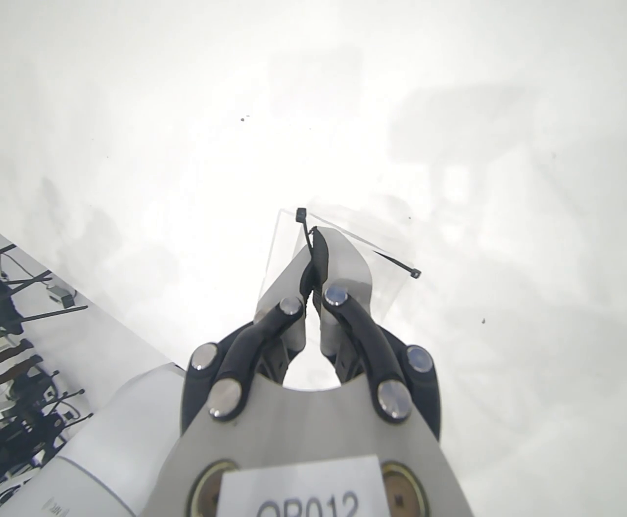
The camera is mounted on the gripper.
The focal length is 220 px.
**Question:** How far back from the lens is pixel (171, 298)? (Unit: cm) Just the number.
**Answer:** 30.3

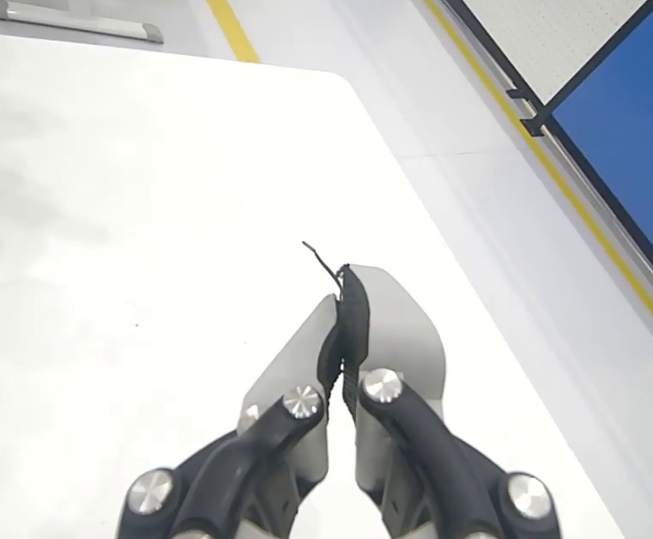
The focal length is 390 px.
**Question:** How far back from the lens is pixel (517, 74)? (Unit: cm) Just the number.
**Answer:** 183.5

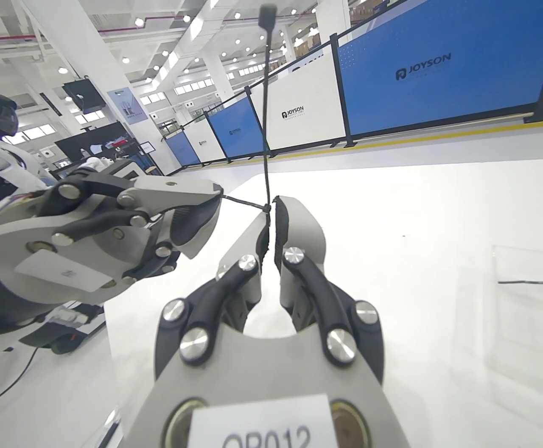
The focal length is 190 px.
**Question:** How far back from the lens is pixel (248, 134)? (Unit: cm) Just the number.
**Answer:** 314.4

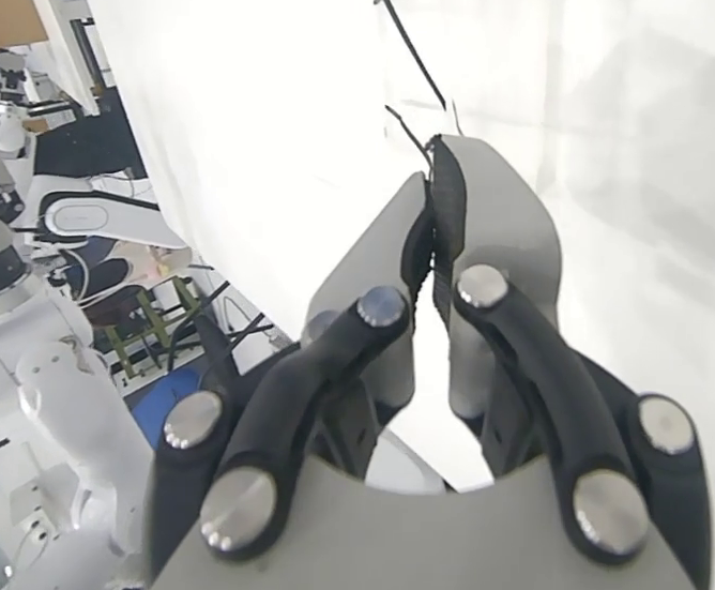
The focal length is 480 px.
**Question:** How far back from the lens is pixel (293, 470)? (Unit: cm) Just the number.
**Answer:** 7.3

